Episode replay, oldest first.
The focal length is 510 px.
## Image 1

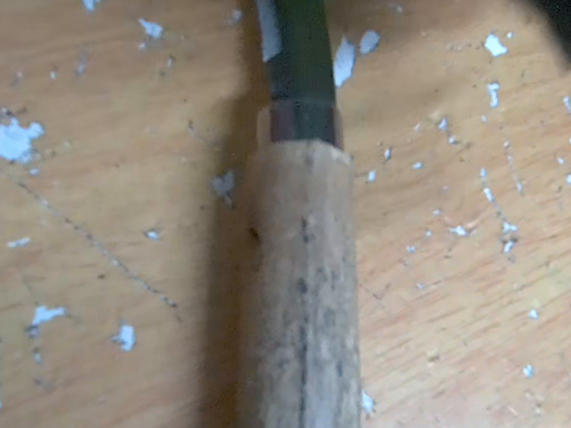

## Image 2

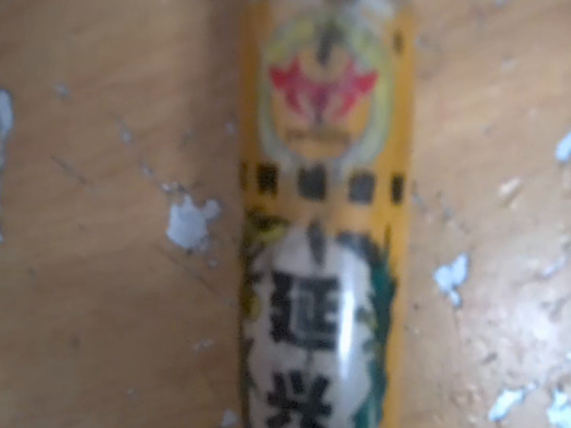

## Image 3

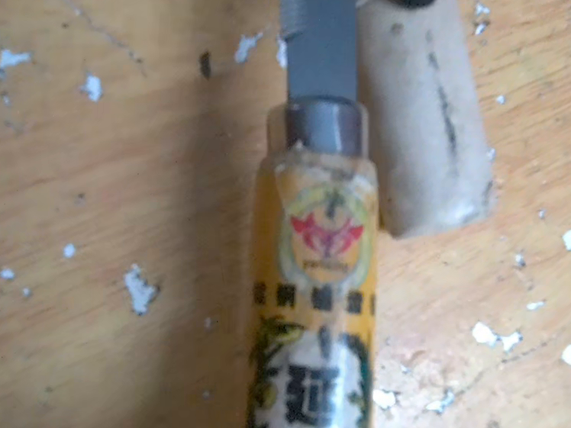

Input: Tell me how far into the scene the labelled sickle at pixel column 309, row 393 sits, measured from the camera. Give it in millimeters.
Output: 74
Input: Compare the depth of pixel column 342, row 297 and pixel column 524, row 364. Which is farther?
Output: pixel column 524, row 364
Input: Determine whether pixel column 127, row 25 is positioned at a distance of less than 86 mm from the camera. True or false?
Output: False.
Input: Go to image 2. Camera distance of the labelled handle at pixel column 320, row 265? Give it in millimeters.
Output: 62
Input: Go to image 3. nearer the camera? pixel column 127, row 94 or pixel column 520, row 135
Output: pixel column 127, row 94
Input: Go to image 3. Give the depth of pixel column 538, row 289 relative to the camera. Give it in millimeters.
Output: 132
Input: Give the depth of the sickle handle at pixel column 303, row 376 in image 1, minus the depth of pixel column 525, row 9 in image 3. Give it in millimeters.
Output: -58
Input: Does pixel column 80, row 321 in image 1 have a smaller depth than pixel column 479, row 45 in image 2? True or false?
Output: False.
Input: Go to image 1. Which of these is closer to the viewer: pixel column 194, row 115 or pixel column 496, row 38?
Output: pixel column 194, row 115
